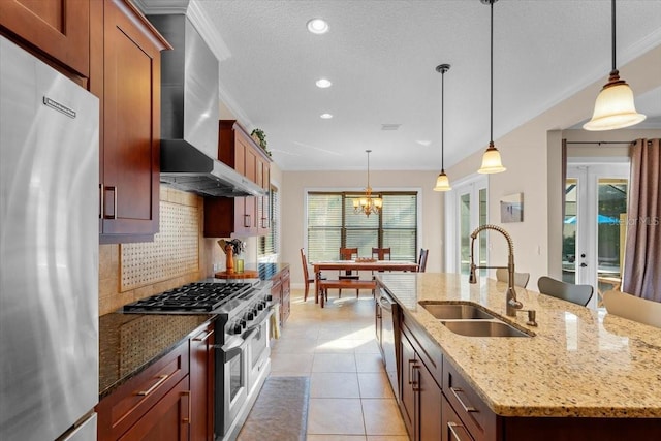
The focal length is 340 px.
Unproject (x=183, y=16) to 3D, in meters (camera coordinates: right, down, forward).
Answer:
(-0.93, -1.29, 2.17)

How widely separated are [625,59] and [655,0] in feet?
2.60

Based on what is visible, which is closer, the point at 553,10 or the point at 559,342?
the point at 559,342

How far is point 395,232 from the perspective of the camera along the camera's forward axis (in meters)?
7.90

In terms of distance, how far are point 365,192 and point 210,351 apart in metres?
6.24

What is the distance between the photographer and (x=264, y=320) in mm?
2902

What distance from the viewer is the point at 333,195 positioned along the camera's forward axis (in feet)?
26.1

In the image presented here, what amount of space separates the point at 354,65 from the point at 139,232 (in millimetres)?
2238

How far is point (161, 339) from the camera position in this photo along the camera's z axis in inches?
60.0

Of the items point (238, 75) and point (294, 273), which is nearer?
point (238, 75)

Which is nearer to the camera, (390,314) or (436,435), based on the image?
(436,435)

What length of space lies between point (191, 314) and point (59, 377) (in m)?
1.18

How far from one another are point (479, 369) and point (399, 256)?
6.79 meters

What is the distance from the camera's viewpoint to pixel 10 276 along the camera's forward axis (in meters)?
0.65

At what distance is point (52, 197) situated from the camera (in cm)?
75

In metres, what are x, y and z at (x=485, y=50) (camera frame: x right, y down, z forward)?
(1.23, -1.35, 2.71)

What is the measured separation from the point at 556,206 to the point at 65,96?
4325mm

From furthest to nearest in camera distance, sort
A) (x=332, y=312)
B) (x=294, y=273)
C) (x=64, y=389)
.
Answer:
1. (x=294, y=273)
2. (x=332, y=312)
3. (x=64, y=389)

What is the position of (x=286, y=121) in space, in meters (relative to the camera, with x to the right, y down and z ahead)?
(-0.58, -1.32, 4.56)

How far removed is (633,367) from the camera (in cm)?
119

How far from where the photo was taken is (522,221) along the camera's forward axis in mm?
4328

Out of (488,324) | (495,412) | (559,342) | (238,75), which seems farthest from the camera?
(238,75)

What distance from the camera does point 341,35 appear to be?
2518 millimetres
